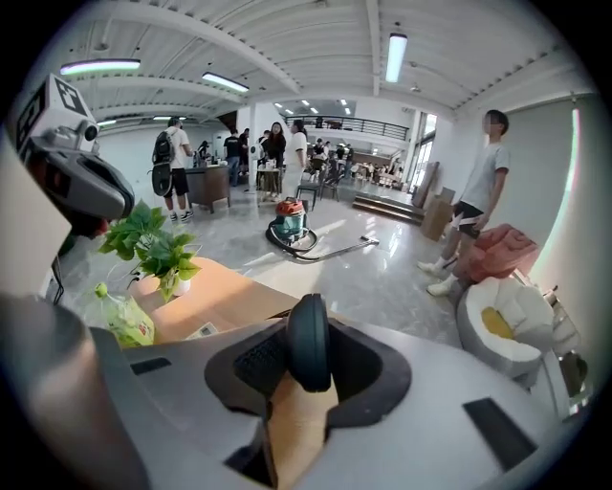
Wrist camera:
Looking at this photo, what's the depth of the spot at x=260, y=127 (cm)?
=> 366.0 cm
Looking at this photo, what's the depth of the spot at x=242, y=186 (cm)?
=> 431.7 cm
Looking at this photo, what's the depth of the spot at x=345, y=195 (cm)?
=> 369.1 cm
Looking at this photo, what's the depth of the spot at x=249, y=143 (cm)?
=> 377.4 cm
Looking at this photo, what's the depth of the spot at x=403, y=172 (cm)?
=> 383.3 cm
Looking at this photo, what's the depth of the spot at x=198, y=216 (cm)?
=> 205.8 cm
